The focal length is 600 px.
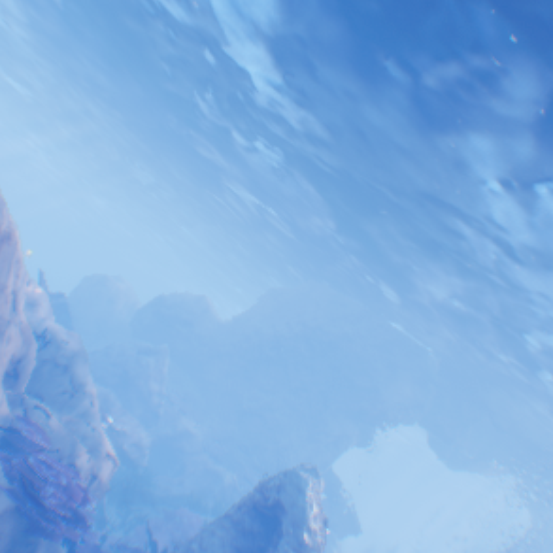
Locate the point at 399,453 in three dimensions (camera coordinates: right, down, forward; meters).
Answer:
(14.80, 20.78, 76.48)

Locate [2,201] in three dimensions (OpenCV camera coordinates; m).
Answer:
(-5.26, -1.51, 11.48)

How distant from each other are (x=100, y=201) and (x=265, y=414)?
34968 millimetres

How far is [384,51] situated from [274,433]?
21768 millimetres

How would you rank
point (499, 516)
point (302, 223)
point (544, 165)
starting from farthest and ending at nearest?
point (499, 516), point (302, 223), point (544, 165)

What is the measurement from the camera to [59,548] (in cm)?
1140

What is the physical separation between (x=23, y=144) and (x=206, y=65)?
4672cm

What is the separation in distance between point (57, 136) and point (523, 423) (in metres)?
36.7

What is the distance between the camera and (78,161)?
48111 mm

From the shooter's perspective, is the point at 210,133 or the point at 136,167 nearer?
the point at 210,133

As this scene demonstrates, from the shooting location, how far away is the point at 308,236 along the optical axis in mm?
27676

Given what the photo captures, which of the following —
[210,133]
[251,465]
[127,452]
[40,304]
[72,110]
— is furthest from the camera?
[72,110]

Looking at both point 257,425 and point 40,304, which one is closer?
point 40,304

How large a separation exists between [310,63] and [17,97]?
3384 cm

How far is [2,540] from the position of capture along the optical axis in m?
9.96

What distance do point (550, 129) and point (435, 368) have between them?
68.1 feet

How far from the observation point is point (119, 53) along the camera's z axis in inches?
904

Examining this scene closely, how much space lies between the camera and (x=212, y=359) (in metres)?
31.4

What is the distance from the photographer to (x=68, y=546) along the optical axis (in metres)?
12.2

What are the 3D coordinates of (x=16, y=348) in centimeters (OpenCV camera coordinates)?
(-551, 142, 1305)

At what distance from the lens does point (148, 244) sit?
205 feet

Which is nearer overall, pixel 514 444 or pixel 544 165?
pixel 544 165

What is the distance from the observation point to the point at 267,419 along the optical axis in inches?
1211
